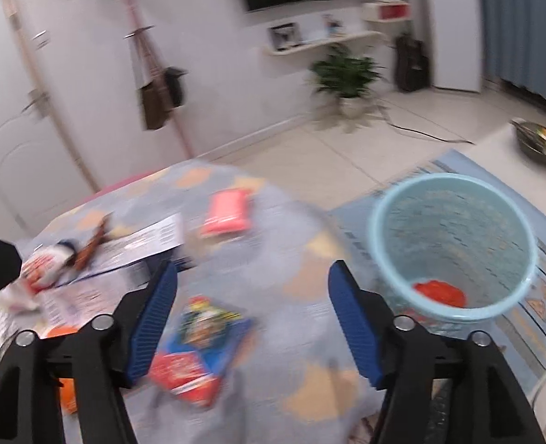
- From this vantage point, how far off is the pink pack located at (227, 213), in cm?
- 30.9 cm
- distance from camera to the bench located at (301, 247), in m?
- 0.279 m
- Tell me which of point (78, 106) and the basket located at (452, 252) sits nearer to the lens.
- the basket located at (452, 252)
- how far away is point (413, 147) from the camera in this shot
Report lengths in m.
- 1.544 m
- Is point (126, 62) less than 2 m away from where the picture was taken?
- yes
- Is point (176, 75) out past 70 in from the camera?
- no
